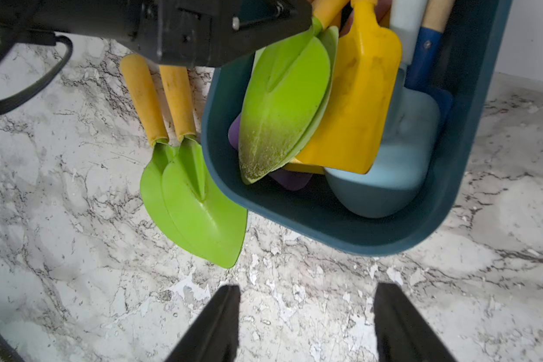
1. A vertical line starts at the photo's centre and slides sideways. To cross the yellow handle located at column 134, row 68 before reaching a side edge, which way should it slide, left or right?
left
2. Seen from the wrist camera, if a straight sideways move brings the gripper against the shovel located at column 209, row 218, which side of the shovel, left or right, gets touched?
right
